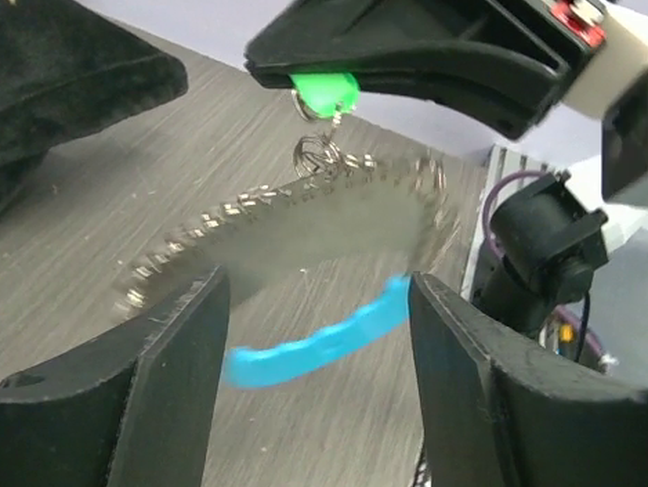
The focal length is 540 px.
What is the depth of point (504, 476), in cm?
7.1
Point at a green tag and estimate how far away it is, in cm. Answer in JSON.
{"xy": [329, 94], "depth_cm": 21.8}
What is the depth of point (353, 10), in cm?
21.7
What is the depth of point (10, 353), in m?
0.39
